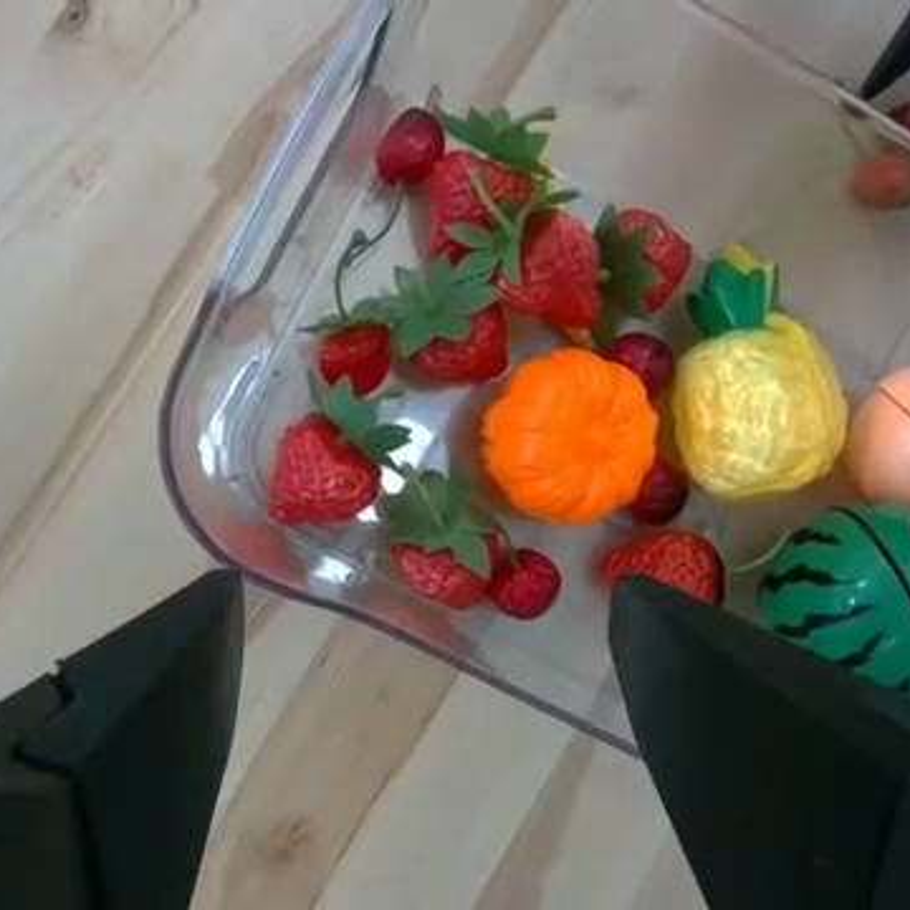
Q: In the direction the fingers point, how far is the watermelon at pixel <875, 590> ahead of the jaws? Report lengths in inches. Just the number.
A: 4.0
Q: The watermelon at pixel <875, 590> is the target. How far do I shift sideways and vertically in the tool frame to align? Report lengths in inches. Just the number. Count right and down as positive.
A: 5.2, 2.1
